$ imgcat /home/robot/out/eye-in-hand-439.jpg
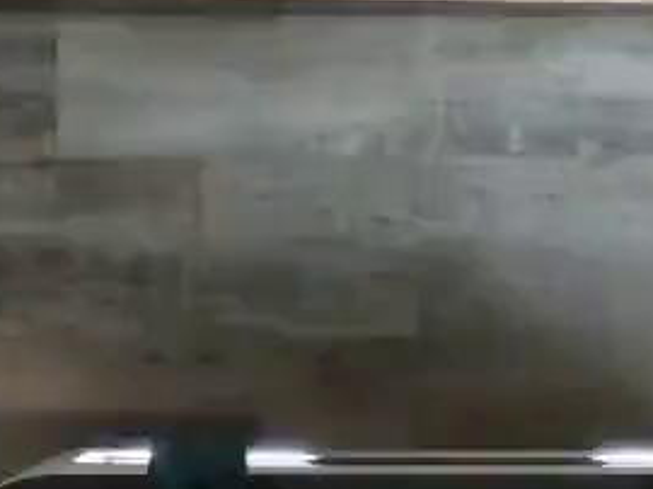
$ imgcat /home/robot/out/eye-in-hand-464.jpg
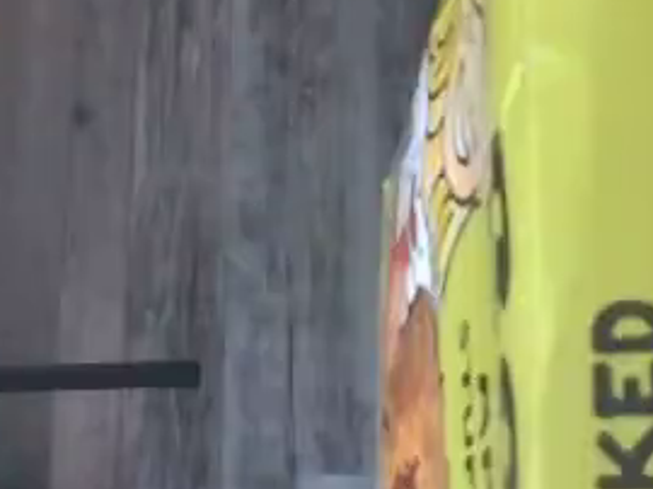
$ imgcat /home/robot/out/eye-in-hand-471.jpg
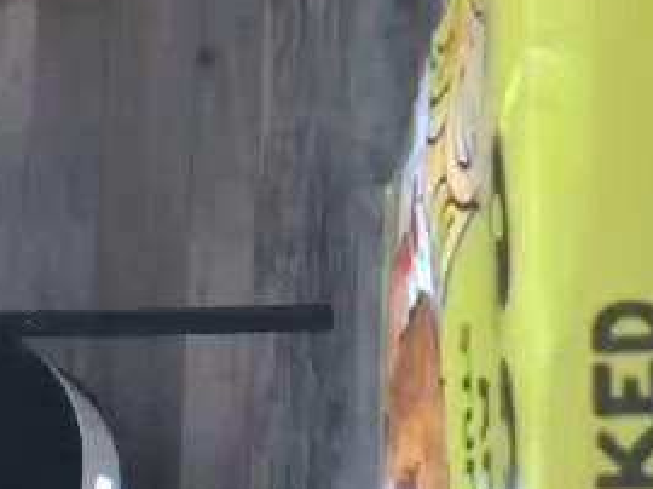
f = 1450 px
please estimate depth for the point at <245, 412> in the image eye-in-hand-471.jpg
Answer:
Estimated at 39.2 inches.
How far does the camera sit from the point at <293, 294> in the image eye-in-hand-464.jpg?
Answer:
It's about 41.6 inches away.
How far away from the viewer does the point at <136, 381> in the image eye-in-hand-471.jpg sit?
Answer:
Looks like 39.6 inches.
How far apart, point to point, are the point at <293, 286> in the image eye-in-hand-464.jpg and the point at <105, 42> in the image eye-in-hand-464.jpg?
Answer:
approx 9.4 inches
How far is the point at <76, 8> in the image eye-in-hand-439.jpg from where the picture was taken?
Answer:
Roughly 39.8 inches.
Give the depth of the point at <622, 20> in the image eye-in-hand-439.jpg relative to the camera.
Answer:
The camera is 39.1 inches from the point at <622, 20> in the image eye-in-hand-439.jpg.
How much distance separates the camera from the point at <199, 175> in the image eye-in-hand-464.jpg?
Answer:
About 42.5 inches.
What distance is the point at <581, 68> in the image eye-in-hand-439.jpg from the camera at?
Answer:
39.1 inches, roughly.
